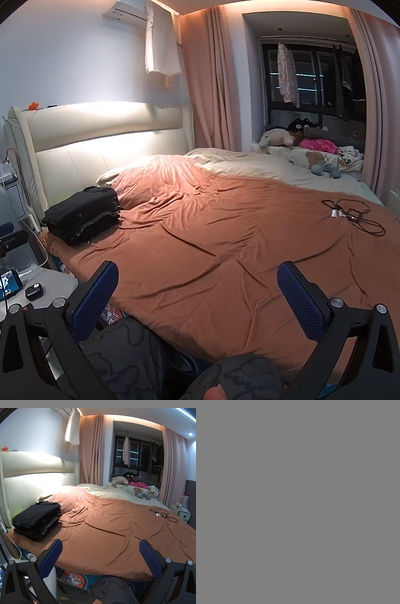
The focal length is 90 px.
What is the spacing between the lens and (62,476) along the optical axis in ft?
4.408

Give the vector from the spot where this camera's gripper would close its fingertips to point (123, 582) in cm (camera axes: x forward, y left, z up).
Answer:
(13.5, -9.8, -25.7)

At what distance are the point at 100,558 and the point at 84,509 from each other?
1.929 ft

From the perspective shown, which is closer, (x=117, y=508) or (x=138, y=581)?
(x=138, y=581)

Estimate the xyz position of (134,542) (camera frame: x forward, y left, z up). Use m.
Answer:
(0.491, -0.213, -0.213)

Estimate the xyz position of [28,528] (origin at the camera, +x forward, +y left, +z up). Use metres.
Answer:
(0.327, 0.316, -0.094)

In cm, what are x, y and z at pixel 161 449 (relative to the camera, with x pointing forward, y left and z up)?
(158.3, -154.0, 145.5)

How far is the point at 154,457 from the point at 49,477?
2208 mm

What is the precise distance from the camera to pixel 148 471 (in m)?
1.862

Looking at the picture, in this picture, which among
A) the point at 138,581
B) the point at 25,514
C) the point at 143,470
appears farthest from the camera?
the point at 143,470

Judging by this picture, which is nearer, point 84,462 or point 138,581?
point 138,581

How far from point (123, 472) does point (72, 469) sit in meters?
1.505

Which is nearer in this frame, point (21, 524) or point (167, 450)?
point (21, 524)

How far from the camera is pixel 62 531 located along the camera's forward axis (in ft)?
1.832

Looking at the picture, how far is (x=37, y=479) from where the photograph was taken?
33.09 inches

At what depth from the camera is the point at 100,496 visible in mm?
1300

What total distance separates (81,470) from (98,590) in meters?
1.975

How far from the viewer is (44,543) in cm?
41.2

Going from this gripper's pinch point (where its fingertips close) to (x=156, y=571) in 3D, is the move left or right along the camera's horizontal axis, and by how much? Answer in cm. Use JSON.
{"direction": "right", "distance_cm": 5.0}

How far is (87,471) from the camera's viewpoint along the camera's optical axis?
183.0cm

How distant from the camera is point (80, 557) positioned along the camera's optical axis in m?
0.371

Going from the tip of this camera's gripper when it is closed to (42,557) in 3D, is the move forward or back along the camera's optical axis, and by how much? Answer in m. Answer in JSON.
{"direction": "back", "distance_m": 0.063}

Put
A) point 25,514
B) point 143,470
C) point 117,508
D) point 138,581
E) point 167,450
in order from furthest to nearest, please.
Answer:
1. point 143,470
2. point 167,450
3. point 117,508
4. point 25,514
5. point 138,581

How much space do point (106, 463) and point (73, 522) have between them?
5.089 ft

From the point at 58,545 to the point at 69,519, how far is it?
0.649m

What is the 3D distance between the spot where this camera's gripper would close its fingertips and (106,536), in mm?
435

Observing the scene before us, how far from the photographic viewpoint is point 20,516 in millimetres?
388
